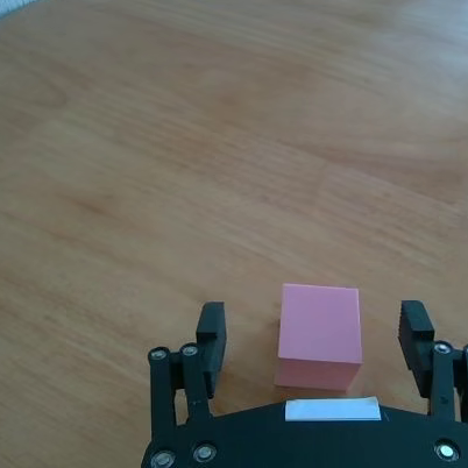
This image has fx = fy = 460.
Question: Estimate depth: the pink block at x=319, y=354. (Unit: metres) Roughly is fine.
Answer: Around 0.16 metres.

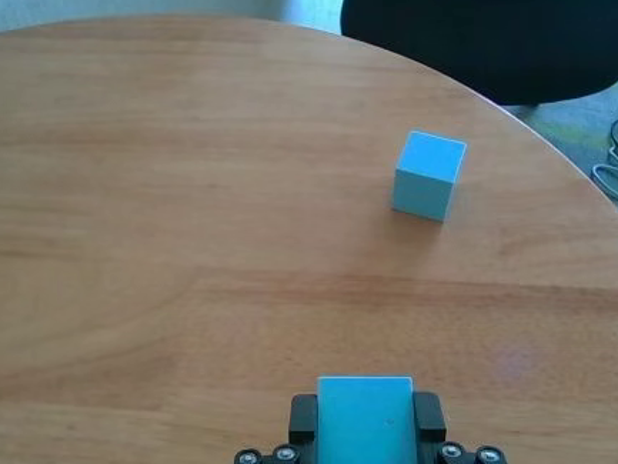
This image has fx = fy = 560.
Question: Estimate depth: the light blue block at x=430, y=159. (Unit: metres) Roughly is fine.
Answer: Around 0.28 metres.

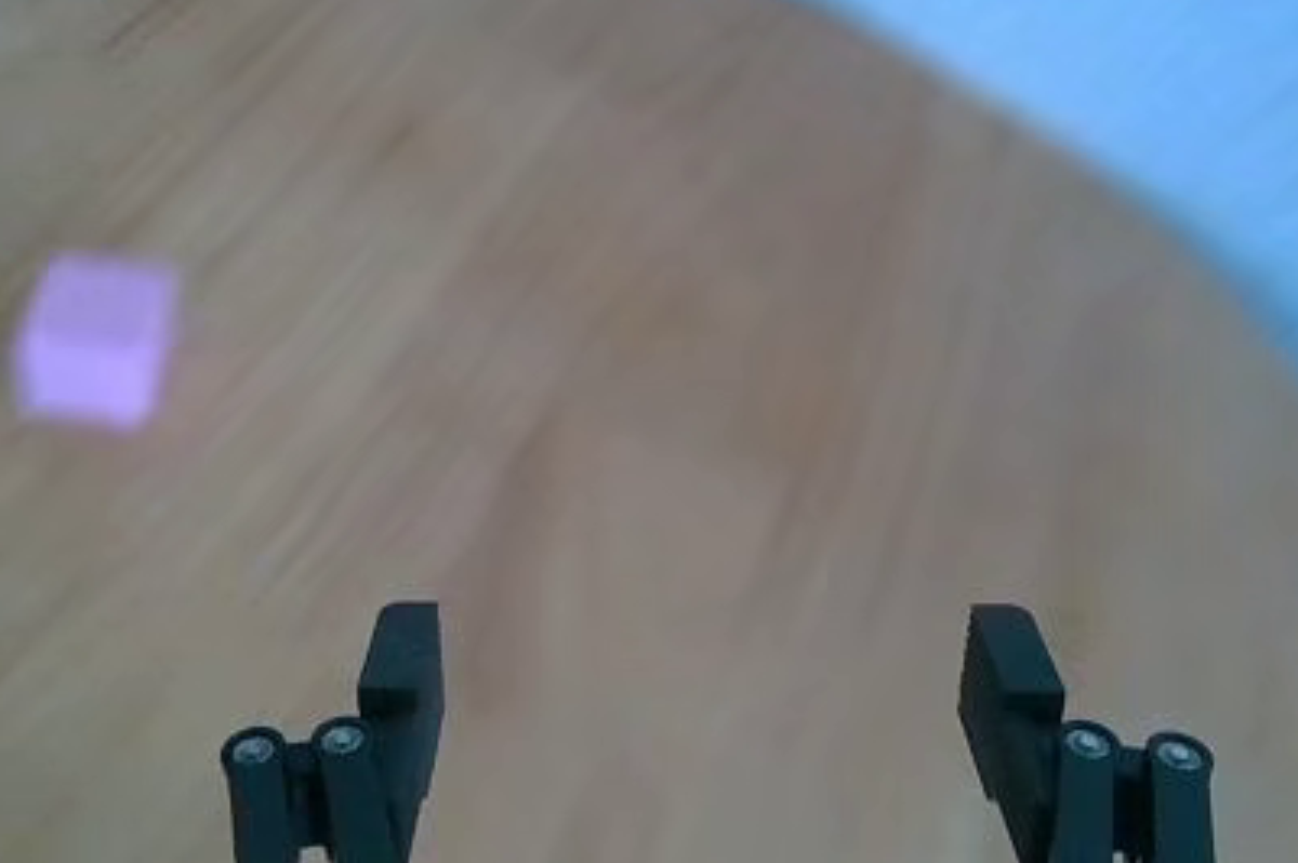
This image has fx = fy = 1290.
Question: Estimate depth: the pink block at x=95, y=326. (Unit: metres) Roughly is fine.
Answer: Around 0.32 metres.

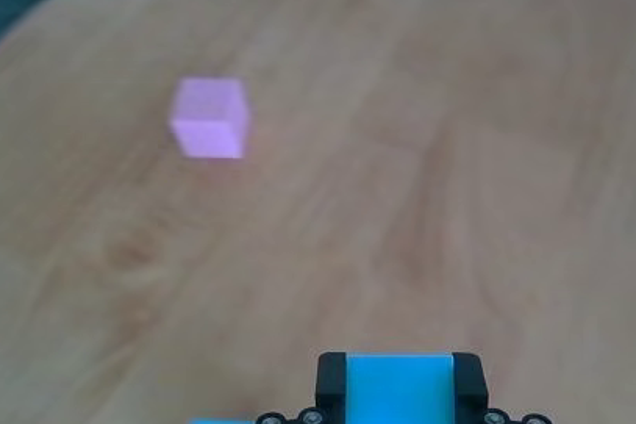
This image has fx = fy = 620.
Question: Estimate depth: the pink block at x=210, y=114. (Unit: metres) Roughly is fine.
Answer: Around 0.31 metres.

